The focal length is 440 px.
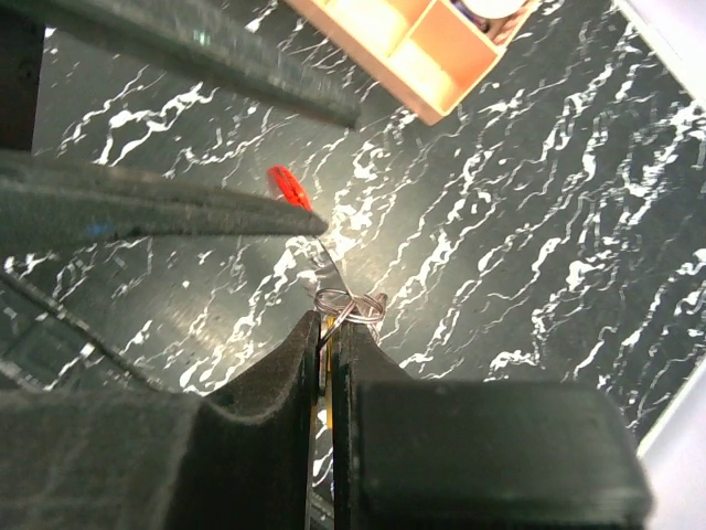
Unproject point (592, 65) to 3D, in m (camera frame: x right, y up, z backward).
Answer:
(0.301, 0.256, -0.540)

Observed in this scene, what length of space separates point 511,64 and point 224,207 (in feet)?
1.760

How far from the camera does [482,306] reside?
52.6 centimetres

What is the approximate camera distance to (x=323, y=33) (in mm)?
471

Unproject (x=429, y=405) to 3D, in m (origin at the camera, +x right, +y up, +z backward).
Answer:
(0.006, -0.011, -0.034)

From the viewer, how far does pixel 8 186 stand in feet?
0.204

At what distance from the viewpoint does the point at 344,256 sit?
1.605 ft

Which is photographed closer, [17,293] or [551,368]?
[17,293]

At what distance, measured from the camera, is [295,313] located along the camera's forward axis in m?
0.481

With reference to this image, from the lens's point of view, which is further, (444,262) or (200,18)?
(444,262)

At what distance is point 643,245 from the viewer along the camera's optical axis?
0.569 metres

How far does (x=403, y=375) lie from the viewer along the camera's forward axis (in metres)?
0.088

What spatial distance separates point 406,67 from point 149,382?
44.3cm

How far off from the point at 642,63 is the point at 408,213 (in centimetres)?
37.4

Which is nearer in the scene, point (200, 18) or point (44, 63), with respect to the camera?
point (200, 18)

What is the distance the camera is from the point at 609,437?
0.032 m

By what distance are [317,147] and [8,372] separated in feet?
1.268

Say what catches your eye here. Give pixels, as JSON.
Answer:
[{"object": "small yellowish key", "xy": [323, 351]}, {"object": "wire keyring", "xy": [351, 304]}]
